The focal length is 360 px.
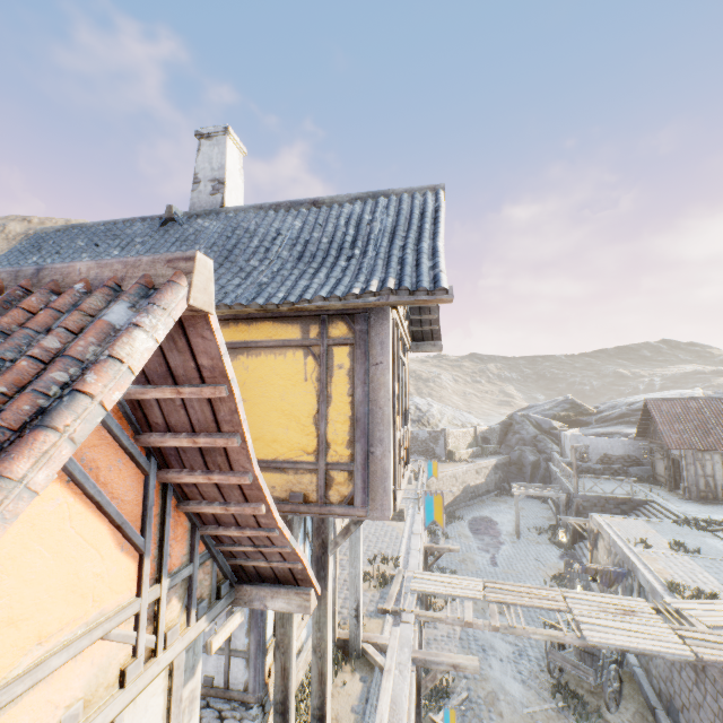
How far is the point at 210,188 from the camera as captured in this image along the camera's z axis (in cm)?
872

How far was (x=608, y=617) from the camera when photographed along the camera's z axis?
9.02 metres

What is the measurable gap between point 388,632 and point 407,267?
28.5ft

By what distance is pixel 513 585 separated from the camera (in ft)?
34.9

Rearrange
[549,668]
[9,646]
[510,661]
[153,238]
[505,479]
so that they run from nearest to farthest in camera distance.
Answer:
1. [9,646]
2. [153,238]
3. [549,668]
4. [510,661]
5. [505,479]

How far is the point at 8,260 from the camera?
8.05 metres

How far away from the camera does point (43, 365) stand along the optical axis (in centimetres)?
166

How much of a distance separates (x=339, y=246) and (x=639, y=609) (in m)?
11.8

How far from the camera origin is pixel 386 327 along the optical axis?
5312 mm

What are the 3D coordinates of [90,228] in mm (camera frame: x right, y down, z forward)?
(-6613, -3244, 8836)

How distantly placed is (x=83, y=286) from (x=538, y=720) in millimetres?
14860

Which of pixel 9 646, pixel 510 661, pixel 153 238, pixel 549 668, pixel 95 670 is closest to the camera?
pixel 9 646

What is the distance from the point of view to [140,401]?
2697 millimetres

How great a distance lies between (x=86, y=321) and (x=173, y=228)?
24.0 ft

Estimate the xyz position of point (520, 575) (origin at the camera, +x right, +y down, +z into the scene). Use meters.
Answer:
(8.28, 11.17, 18.86)

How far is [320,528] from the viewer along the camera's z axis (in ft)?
18.9

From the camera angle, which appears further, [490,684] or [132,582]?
[490,684]

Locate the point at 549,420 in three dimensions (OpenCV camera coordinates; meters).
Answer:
(20.58, 6.49, 39.56)

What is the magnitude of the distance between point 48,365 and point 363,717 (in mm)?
8067

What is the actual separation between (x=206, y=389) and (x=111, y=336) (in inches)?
31.9

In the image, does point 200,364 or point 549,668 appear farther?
point 549,668

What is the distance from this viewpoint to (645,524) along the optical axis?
16953 mm

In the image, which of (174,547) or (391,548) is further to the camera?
(391,548)
